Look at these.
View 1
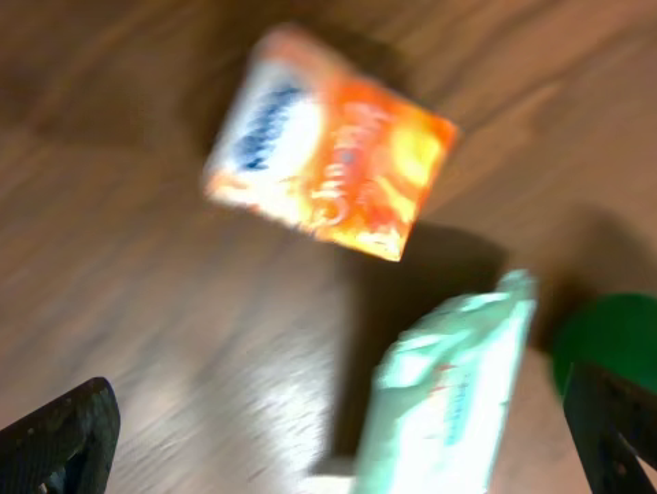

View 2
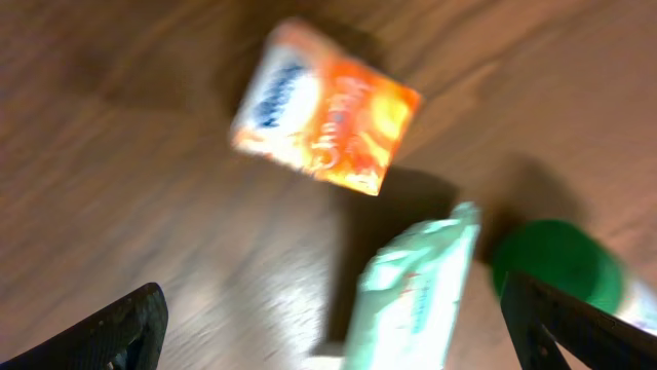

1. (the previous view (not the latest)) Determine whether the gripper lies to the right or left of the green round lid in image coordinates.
left
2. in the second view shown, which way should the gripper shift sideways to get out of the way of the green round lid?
left
